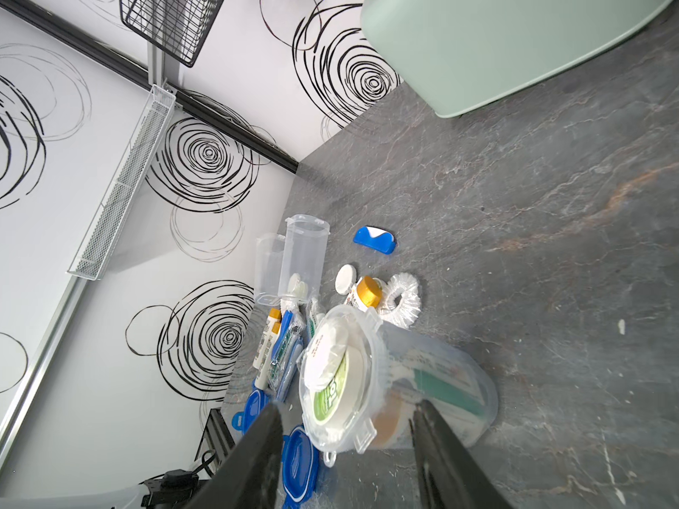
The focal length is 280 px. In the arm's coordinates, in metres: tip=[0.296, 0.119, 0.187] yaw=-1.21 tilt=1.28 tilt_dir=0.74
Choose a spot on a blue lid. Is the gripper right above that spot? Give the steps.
Blue lid: pixel (300, 454)
Going straight down, the gripper lands at: (564, 447)
Offset right in the picture ≈ -0.334 m
Offset up in the picture ≈ 0.009 m, ignoring height (the point only appears below the landing spot because of the viewpoint)
Picture right, in the arm's axes = (cos(yaw), sin(yaw)) = (cos(-1.21), sin(-1.21)) = (0.353, -0.936)
Picture up, in the arm's axes = (-sin(yaw), cos(yaw)) = (0.936, 0.353)
Move = offset right * picture right + offset up * picture up = -0.334 * (0.353, -0.936) + 0.009 * (0.936, 0.353) = (-0.109, 0.316) m
Target = tip + move = (0.296, 0.119) + (-0.109, 0.316) = (0.187, 0.435) m
Distance to move = sqrt((-0.109)^2 + 0.316^2) = 0.334 m
Lined up (within 0.02 m)? 0.334 >= 0.02, so no
